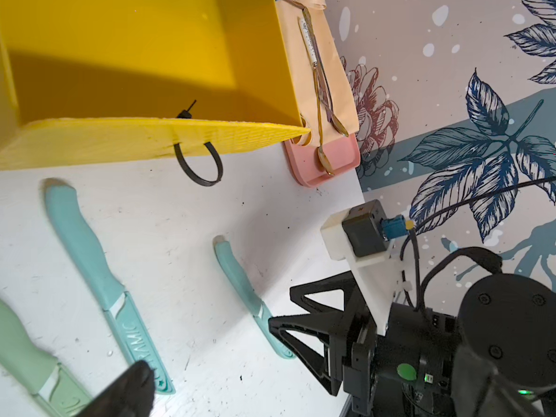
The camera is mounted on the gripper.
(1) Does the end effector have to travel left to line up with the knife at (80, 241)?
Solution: Yep
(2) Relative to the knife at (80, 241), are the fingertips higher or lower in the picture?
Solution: In the picture, the fingertips appear lower than the knife at (80, 241).
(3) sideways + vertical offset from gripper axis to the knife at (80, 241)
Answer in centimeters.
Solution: You'd move 15.6 cm left and 4.0 cm down.
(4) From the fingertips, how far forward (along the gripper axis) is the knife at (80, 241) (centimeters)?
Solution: 11.9 cm more.
